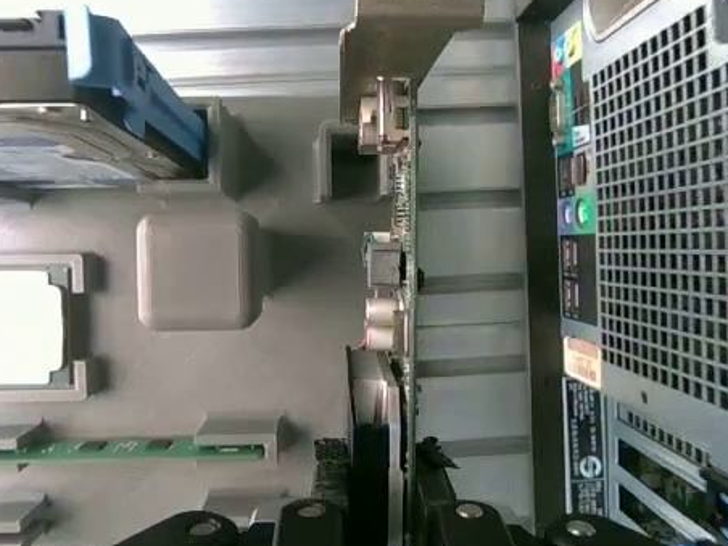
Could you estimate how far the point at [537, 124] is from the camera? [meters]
0.285

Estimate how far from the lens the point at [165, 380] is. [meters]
0.289

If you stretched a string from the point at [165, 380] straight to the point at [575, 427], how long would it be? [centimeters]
18.9

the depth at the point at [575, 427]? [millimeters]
292

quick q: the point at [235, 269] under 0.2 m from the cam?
yes

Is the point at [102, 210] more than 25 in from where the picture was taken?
no

